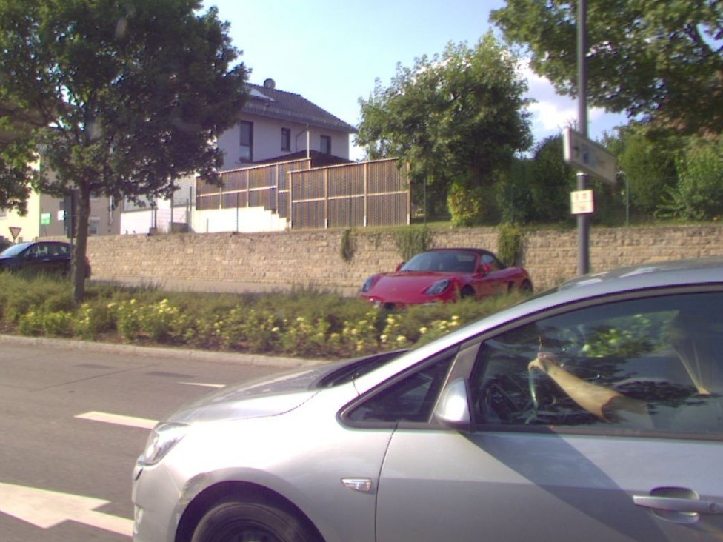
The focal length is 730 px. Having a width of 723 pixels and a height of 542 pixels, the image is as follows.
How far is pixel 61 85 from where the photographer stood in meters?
12.5

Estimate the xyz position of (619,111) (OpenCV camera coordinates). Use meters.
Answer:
(3.98, -2.42, 12.00)

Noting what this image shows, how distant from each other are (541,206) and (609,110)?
10.7 meters

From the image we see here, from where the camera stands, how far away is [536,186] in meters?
23.4

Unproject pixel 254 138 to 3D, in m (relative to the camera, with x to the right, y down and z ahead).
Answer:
(-6.19, -7.32, 41.32)

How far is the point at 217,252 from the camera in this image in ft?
104

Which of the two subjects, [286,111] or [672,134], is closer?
[672,134]

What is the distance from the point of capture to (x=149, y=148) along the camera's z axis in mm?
12046

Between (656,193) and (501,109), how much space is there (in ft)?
19.1

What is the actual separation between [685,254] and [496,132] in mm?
7218

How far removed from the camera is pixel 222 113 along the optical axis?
1348 cm

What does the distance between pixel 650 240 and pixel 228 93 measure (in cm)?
1181

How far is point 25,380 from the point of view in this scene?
8.18 metres

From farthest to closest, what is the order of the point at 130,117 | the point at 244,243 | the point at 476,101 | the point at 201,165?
the point at 244,243
the point at 476,101
the point at 201,165
the point at 130,117

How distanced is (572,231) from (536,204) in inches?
75.3

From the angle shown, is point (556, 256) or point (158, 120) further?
point (556, 256)

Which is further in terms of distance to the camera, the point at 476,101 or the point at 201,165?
the point at 476,101

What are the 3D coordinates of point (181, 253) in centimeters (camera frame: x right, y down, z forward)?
(-845, -78, 3336)

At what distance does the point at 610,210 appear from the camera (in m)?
22.4

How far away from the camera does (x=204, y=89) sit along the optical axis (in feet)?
42.2

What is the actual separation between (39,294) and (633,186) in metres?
16.2

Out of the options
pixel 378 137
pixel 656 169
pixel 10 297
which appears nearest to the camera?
pixel 10 297

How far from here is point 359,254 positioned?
2636cm
